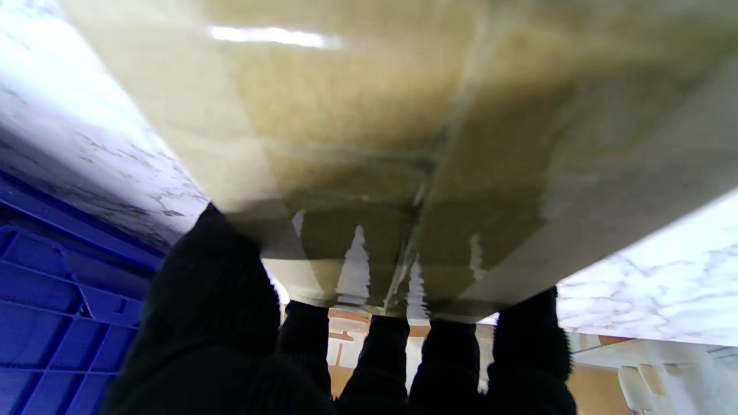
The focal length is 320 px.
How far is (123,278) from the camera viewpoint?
0.202 metres

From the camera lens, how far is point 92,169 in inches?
6.05

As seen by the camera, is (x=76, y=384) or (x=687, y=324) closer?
(x=76, y=384)

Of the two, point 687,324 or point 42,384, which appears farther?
point 687,324

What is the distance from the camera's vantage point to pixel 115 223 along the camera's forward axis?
22.2 cm

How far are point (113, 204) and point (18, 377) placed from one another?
0.097 m

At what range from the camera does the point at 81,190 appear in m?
0.178

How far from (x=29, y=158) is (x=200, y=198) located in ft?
0.261

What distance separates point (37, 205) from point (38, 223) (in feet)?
0.036

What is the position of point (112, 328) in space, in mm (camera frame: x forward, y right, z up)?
(194, -155, -67)

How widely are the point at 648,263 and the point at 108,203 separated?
315 millimetres

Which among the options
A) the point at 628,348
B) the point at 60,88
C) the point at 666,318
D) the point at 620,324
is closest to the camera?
the point at 60,88

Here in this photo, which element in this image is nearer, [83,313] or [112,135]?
[112,135]

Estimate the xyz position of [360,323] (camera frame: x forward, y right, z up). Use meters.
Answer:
(0.648, -0.004, -0.211)

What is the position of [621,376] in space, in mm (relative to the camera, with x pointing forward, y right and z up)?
(609, 509, -306)

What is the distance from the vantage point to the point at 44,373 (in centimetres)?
15.7

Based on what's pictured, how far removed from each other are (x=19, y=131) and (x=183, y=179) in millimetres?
65

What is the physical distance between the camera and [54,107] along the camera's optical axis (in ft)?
0.374

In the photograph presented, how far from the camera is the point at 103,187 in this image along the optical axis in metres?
0.171

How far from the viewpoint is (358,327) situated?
647 mm

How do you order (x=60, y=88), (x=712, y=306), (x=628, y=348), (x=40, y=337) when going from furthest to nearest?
(x=628, y=348) → (x=712, y=306) → (x=40, y=337) → (x=60, y=88)

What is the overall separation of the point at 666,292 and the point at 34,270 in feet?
1.210

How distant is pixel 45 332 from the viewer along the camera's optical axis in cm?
15.8
